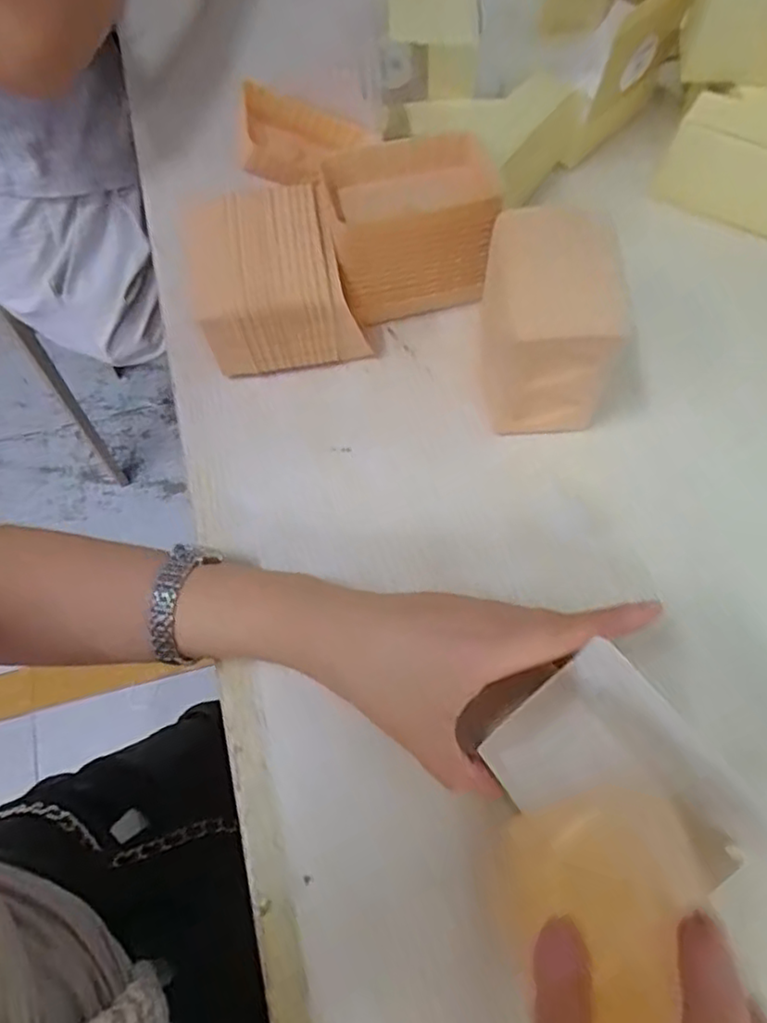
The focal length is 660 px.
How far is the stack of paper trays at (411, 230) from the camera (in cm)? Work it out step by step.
Endpoints: (398, 140), (438, 310)
Physical size ≈ 10.9 cm
Size in pixels = √((438 - 398)² + (310 - 140)²) = 175 px
Depth = focal length × physical size / size in pixels = 660 × 10.9 / 175 = 41.1 cm
